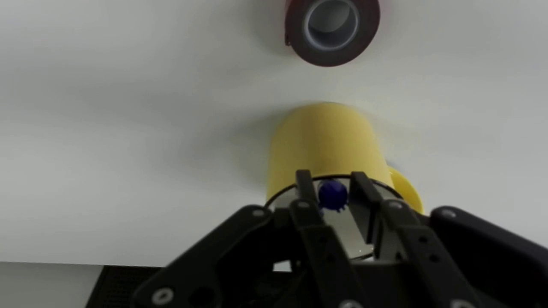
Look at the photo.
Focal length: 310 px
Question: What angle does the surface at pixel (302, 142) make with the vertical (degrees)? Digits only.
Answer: 5

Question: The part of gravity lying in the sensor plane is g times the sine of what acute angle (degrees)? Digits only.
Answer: 43

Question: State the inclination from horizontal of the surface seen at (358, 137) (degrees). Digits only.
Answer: 85

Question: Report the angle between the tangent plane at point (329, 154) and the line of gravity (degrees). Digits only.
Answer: 7

